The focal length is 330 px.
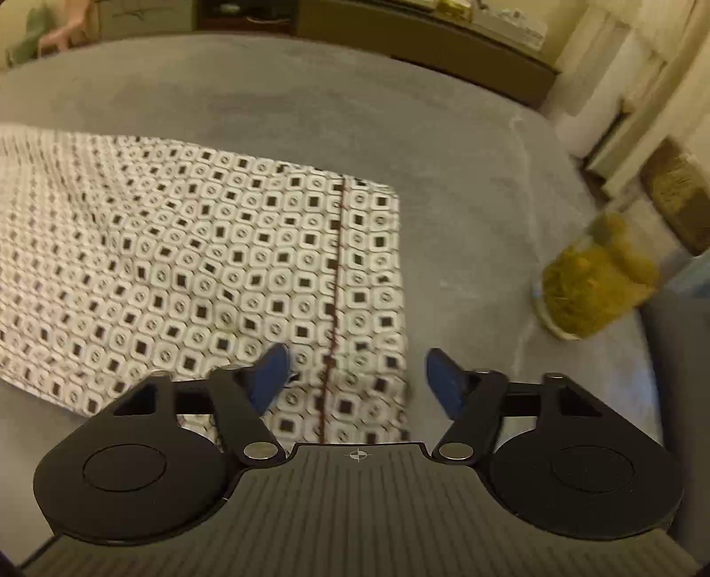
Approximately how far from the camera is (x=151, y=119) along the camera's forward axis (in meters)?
0.259

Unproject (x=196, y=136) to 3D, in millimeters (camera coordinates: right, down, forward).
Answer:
(-154, -140, 257)

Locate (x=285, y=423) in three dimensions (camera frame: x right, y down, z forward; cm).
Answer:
(-3.7, 6.6, 14.8)

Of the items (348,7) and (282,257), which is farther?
(348,7)

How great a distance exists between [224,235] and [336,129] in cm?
18.3

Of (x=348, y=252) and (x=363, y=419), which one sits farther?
(x=348, y=252)

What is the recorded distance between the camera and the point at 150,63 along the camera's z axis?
0.330 m

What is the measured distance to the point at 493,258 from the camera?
256 mm

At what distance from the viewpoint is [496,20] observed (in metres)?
1.187

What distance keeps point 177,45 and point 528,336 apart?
2.080ft

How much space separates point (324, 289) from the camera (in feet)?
0.563

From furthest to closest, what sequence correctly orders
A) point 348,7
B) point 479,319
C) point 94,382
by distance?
point 348,7 > point 479,319 > point 94,382

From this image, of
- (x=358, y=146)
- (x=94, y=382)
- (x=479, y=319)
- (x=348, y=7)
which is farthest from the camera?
(x=348, y=7)

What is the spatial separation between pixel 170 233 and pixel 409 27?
1.453 metres

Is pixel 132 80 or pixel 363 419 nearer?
pixel 363 419

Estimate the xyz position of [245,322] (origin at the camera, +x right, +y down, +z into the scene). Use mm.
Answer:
(-56, 17, 153)

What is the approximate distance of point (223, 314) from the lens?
0.497ft

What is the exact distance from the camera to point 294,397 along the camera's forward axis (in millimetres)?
152

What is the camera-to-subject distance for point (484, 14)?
1174 mm

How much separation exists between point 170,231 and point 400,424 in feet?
0.584

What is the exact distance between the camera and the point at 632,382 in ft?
0.748

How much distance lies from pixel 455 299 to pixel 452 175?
14.3cm

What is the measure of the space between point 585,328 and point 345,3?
1.480 metres
